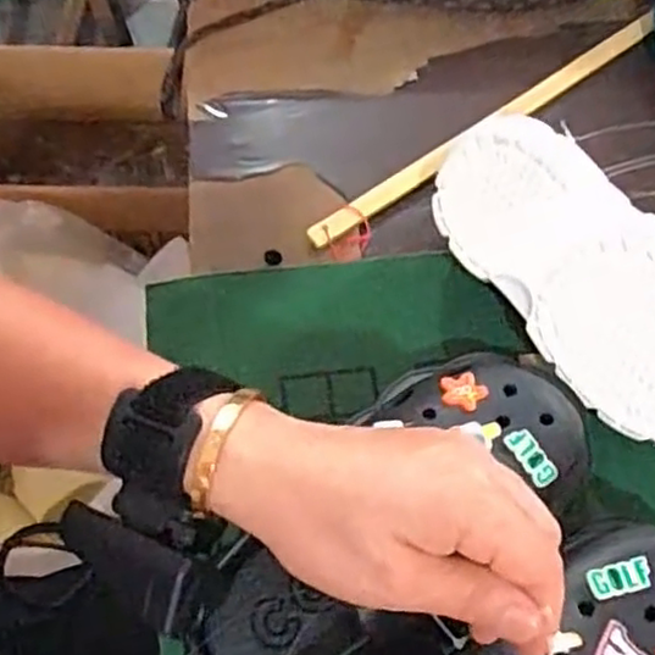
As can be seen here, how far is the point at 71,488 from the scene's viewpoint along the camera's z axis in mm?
967

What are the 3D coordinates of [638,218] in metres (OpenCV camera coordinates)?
(0.177, -0.061, 0.456)

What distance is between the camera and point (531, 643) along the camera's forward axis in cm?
28.0

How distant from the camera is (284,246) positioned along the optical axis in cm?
54.5

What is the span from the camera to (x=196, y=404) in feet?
0.97

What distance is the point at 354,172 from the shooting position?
58.2cm

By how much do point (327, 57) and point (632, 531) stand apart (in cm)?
42.3

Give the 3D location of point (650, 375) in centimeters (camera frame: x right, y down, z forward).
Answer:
(18.1, 2.7, 44.7)

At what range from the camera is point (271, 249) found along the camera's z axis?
54.4 centimetres

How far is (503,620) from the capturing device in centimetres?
27.9

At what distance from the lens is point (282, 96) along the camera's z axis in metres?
0.62

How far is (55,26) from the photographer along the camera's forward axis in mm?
1555

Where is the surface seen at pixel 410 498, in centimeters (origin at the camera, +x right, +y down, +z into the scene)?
(2.8, 5.6, 26.4)
